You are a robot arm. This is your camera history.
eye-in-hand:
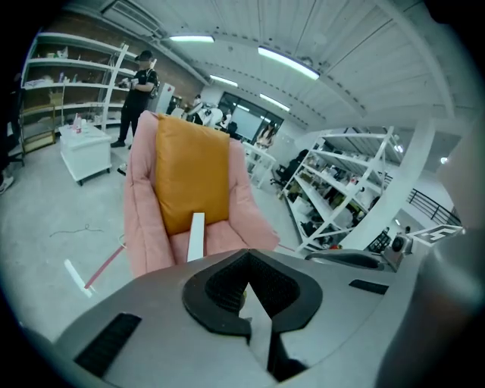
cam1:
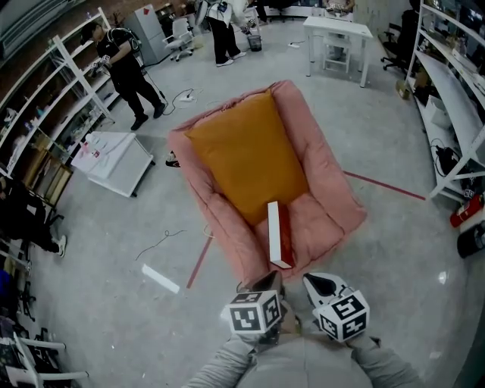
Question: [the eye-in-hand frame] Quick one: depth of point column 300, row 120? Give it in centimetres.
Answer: 433.2 cm

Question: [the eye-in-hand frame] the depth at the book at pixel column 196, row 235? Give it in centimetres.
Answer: 35.6 cm

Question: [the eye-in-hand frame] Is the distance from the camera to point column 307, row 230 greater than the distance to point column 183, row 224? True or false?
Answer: True

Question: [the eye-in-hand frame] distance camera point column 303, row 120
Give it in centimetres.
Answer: 418.4 cm

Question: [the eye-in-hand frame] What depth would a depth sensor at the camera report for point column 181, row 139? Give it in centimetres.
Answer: 39.1 cm

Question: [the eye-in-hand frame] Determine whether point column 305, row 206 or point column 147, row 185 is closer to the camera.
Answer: Point column 147, row 185

